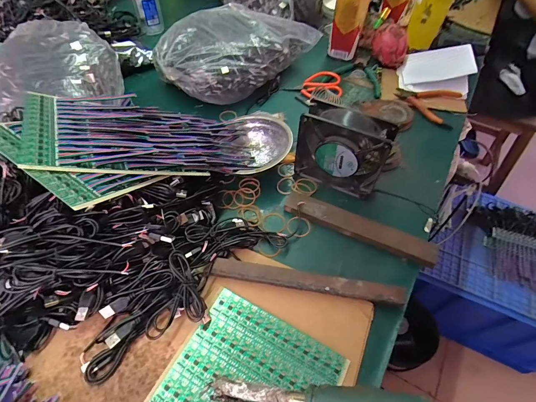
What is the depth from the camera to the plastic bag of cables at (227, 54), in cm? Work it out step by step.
Edge pixels: (153, 61), (322, 35)
Real span across the view ≈ 33.6 cm
Span in the image = √((322 - 153)² + (61 - 35)²) = 171 px
Focal length ≈ 310 px
Distance from the camera = focal length × real span / span in the image = 310 × 33.6 / 171 = 60.9 cm
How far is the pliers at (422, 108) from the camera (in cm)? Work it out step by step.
Edge pixels: (398, 88), (452, 128)
Real span across the view ≈ 12.4 cm
Span in the image = √((452 - 398)² + (128 - 88)²) = 67 px
Distance from the camera = focal length × real span / span in the image = 310 × 12.4 / 67 = 57.4 cm
